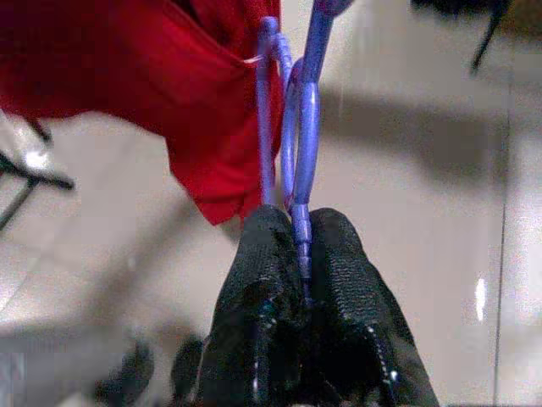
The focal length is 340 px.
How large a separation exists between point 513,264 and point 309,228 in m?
0.965

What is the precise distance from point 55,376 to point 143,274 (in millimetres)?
560

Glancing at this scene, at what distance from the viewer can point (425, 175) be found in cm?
95.2

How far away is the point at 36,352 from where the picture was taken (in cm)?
34.2

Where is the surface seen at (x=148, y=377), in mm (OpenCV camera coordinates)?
(-164, 256, 487)

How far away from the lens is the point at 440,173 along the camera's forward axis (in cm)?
94.9

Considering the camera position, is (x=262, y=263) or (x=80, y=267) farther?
(x=80, y=267)

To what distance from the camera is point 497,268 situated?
82.5 cm

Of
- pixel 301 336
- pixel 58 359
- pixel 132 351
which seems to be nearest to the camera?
pixel 301 336

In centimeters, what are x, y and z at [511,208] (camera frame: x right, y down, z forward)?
(64.8, 2.8, 88.9)

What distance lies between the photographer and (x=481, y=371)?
71.8cm

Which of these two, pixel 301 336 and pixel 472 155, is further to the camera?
pixel 472 155

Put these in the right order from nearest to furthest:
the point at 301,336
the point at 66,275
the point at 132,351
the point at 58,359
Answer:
the point at 301,336
the point at 58,359
the point at 132,351
the point at 66,275

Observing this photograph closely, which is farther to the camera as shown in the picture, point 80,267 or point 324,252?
point 80,267

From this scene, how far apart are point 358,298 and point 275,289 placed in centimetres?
1.5

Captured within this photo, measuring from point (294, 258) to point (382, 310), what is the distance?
0.020 metres

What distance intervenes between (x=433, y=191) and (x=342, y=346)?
97.8 centimetres

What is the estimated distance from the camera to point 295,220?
0.280 feet

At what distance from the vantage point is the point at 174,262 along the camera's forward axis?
2.946ft

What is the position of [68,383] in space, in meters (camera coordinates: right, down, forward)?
(-0.203, 0.193, 0.358)

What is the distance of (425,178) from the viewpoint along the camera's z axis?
94.6 cm

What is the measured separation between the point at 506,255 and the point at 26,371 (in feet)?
3.176

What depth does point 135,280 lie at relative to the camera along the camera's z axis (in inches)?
35.02
